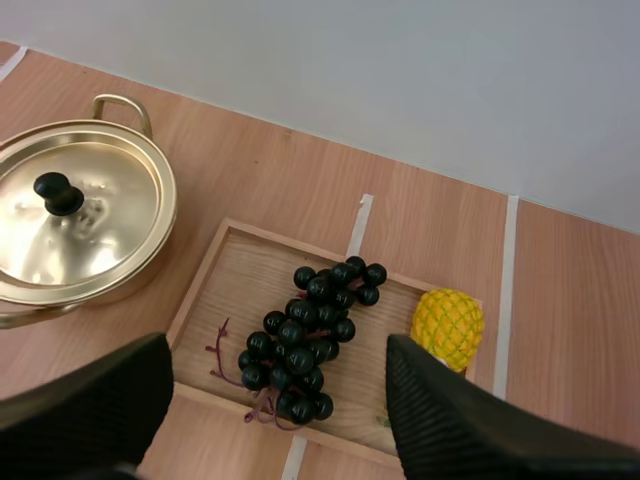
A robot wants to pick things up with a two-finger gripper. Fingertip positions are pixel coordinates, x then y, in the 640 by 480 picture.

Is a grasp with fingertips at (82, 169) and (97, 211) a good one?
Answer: No

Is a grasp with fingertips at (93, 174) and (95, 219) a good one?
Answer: No

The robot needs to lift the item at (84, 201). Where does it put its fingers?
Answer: [[38, 223], [91, 182]]

